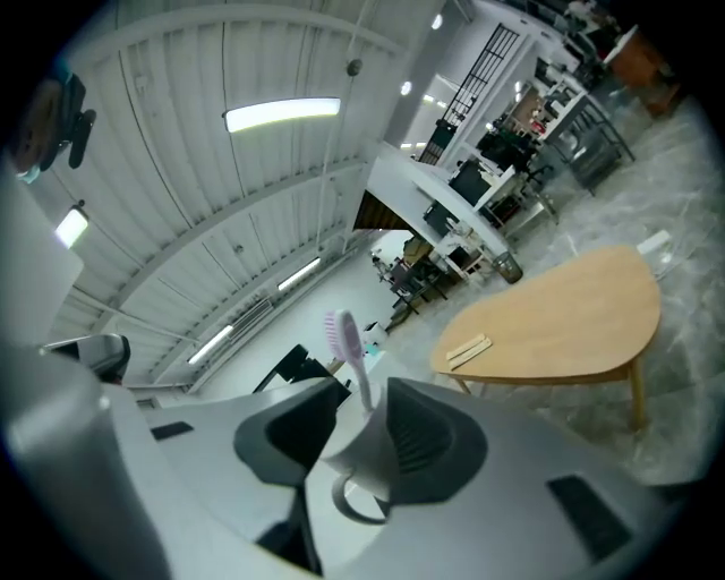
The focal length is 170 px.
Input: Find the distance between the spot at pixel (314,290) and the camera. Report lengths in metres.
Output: 4.787 m.
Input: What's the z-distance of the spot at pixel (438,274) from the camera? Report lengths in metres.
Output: 3.197 m.
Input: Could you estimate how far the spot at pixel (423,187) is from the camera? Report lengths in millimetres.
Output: 2315 mm.
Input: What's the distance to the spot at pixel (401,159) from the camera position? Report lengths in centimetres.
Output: 223.0 cm.
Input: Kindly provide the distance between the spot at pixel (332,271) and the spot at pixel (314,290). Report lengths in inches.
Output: 32.2 in.
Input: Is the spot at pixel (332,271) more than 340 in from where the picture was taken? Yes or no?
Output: No.
